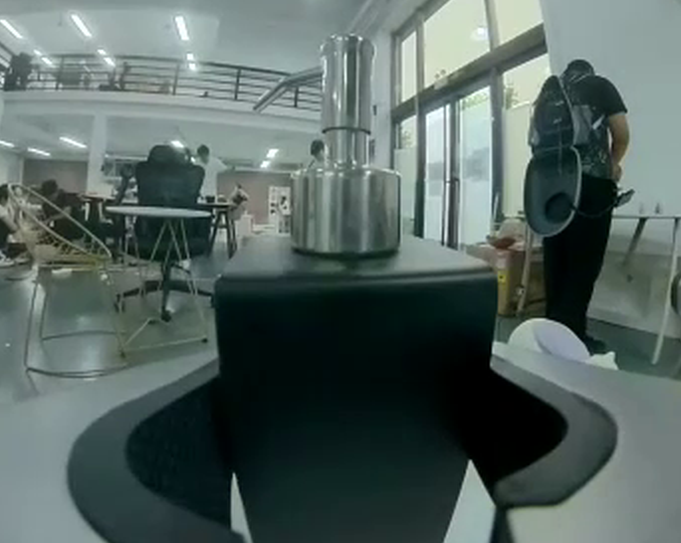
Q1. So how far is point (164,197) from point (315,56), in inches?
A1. As the crow flies, point (164,197) to point (315,56) is 224.1 in.

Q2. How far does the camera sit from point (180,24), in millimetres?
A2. The depth of point (180,24) is 4810 mm.

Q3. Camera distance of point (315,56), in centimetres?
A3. Looking through the camera, point (315,56) is about 561.8 cm away.

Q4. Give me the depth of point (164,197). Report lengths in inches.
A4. Along the camera's viewing axis, point (164,197) is 76.6 in out.

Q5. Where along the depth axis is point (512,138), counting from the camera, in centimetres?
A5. Point (512,138) appears at a camera distance of 289.7 cm.

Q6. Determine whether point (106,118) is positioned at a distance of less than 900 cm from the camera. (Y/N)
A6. Y

